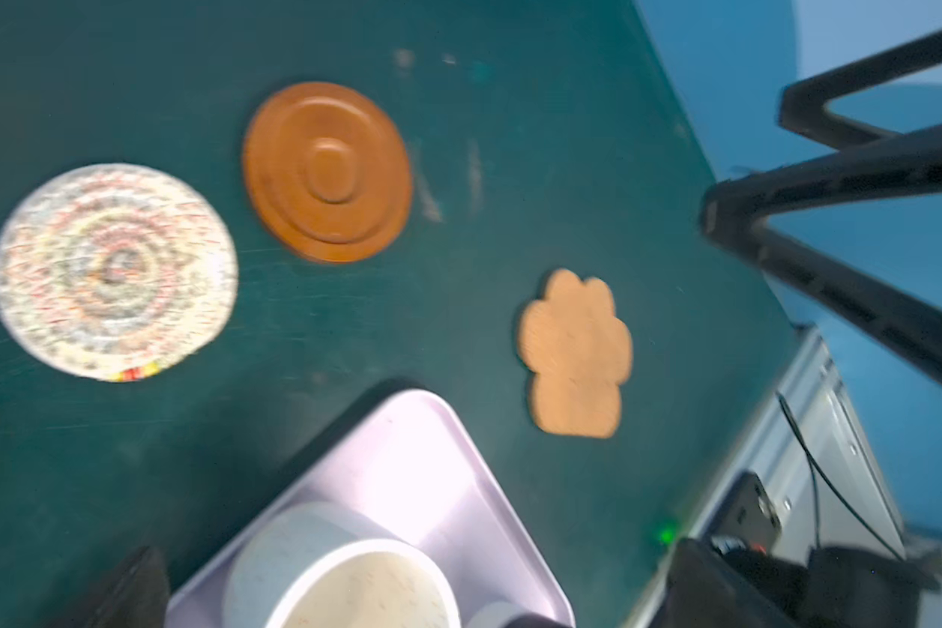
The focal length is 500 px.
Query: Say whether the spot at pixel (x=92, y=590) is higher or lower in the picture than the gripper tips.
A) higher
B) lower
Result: B
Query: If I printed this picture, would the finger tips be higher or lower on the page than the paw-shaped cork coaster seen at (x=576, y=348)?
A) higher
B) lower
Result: B
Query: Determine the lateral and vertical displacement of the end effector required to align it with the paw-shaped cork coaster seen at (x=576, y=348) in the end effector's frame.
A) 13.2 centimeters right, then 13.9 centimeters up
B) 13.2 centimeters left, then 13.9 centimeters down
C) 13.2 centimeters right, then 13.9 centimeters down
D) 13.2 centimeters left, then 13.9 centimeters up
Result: C
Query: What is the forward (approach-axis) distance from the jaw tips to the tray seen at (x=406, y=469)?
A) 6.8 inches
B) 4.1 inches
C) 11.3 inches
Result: A
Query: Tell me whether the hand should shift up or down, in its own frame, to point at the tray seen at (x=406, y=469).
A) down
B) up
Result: A
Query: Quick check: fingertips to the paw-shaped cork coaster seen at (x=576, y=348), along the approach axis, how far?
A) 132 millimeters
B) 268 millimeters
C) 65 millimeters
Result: B
